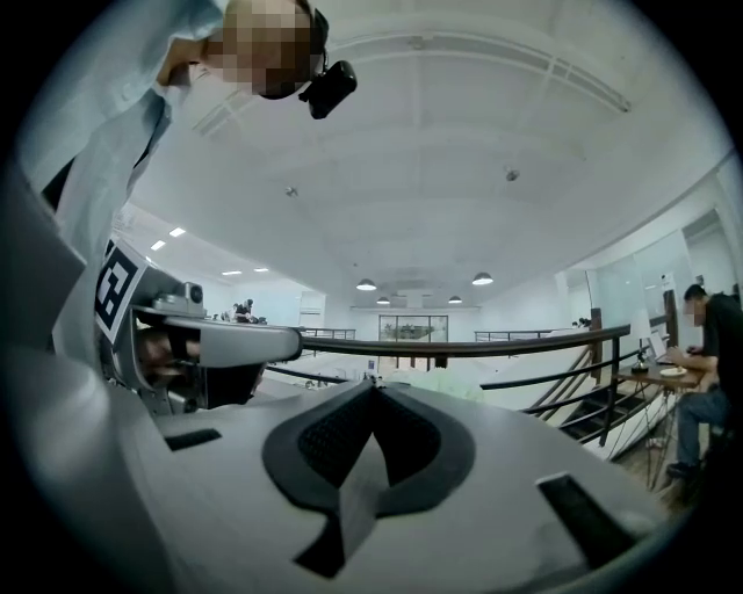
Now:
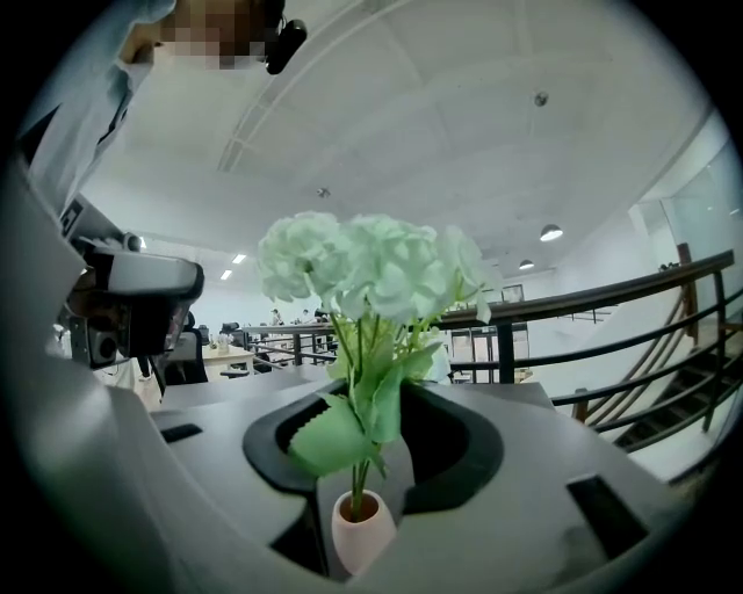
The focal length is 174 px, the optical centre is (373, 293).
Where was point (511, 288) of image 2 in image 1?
[438, 317]
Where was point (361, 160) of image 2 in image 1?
[337, 172]
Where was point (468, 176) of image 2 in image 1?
[426, 217]
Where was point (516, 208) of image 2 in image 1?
[457, 252]
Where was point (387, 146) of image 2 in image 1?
[365, 168]
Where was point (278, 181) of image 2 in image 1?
[248, 163]
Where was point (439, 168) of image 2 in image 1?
[403, 203]
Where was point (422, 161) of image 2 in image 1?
[391, 192]
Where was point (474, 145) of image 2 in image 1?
[440, 192]
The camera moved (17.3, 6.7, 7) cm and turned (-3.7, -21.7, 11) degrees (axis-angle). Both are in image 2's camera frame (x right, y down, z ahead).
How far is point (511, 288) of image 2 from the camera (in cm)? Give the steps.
Match in image 1: (438, 317)
Lens distortion: too large to triangulate
Depth ≈ 576.9 cm
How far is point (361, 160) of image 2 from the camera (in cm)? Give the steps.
Match in image 1: (337, 172)
Lens distortion: too large to triangulate
Depth ≈ 252.5 cm
